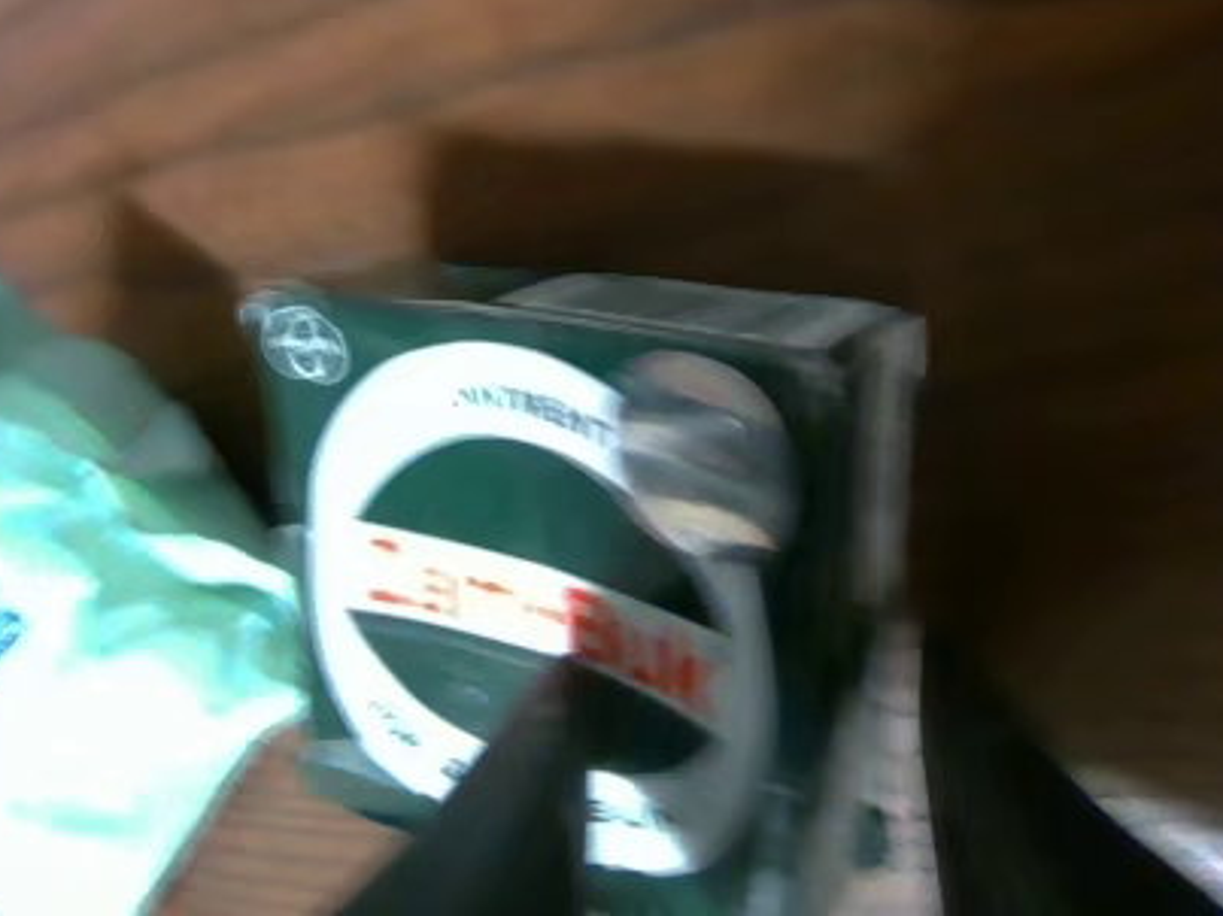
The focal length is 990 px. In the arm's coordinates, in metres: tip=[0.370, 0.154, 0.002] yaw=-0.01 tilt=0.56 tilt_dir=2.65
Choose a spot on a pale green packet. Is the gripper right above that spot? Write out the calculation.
Pale green packet: at (53, 690)
Where the gripper would land: (720, 727)
Offset right in the picture ≈ -0.087 m
Offset up in the picture ≈ -0.012 m (measured parallel to the ground, though from here the point appears above the landing spot)
Picture right, in the arm's axes = (cos(yaw), sin(yaw)) = (cos(-0.01), sin(-0.01)) = (1.000, -0.010)
Picture up, in the arm's axes = (-sin(yaw), cos(yaw)) = (0.010, 1.000)
Move = offset right × picture right + offset up × picture up = -0.087 × (1.000, -0.010) + (-0.012) × (0.010, 1.000) = (-0.087, -0.011) m
New position = tip + move = (0.370, 0.154) + (-0.087, -0.011) = (0.283, 0.143) m
Length of the move = √((-0.087)² + (-0.011)²) = 0.088 m
Lined up (within 0.02 m)? 0.088 ≥ 0.02, so no
